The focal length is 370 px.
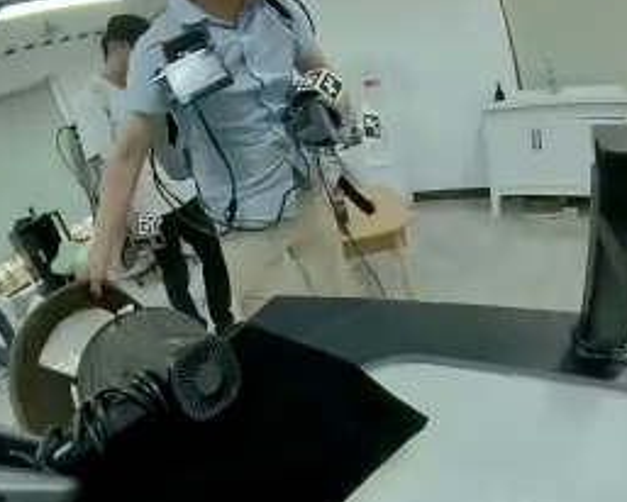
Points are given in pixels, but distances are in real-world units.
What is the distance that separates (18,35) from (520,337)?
481.2 cm

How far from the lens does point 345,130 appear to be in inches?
33.90

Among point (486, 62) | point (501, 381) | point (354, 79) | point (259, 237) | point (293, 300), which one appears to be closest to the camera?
point (501, 381)

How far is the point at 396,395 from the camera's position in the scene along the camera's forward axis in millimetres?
326

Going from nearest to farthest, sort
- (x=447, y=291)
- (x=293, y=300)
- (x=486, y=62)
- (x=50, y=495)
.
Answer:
(x=50, y=495) → (x=293, y=300) → (x=447, y=291) → (x=486, y=62)

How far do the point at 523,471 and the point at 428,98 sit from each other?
3.426m

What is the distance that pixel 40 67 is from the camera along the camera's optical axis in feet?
11.680

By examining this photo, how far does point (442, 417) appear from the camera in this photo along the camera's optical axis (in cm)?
29.6

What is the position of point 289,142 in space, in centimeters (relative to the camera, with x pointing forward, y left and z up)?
(98.3, 5.6, 28.3)

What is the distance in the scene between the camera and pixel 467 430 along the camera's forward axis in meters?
0.280

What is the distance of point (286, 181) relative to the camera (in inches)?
39.67

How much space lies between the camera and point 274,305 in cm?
52.4

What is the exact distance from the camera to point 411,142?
3433mm

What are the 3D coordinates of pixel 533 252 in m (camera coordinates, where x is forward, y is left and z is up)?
(2.255, -1.344, 0.043)

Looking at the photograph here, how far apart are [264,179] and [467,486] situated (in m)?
0.861

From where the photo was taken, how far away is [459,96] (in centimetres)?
311.5

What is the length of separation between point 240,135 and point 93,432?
32.66 inches

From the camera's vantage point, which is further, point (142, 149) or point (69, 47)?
point (69, 47)

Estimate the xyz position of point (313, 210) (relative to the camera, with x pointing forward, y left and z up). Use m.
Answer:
(1.098, -0.001, 0.116)

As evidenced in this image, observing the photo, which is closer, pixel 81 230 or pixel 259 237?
pixel 259 237

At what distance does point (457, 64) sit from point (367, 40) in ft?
2.525

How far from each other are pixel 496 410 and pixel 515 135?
2.851 m

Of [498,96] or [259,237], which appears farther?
[498,96]
